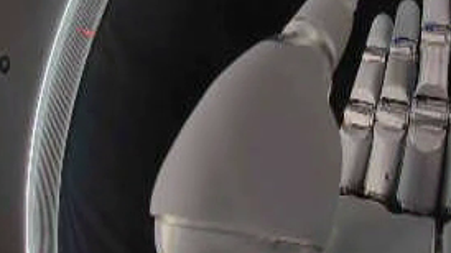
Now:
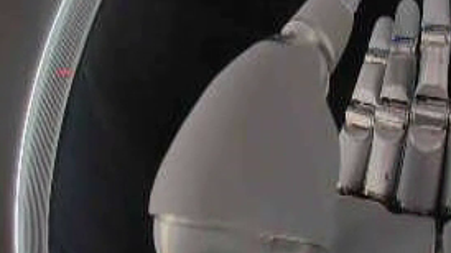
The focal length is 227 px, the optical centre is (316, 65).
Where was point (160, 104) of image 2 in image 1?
[180, 67]
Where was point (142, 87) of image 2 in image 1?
[162, 50]
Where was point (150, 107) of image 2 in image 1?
[170, 69]
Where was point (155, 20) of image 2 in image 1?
out of view
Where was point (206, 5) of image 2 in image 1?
out of view
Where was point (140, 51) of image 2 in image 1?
[162, 15]
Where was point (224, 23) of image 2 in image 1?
out of view
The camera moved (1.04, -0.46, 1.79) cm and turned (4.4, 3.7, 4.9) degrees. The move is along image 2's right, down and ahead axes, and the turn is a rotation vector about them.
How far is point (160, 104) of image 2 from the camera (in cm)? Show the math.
In image 1: (180, 67)
Lens distortion: too large to triangulate
Depth by eye ~ 63.0 cm
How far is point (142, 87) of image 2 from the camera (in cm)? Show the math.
In image 1: (162, 50)
Lens distortion: too large to triangulate
Depth by eye ~ 66.0 cm
